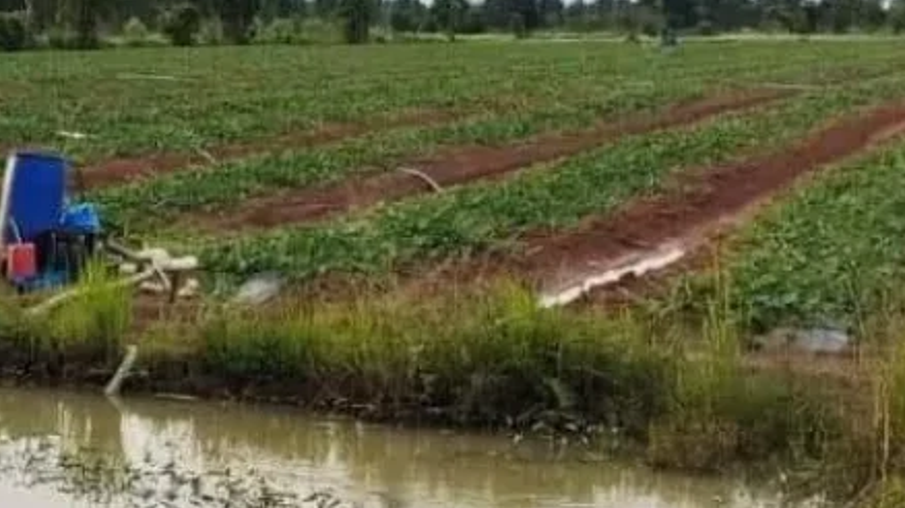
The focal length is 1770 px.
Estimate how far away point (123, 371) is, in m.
10.34
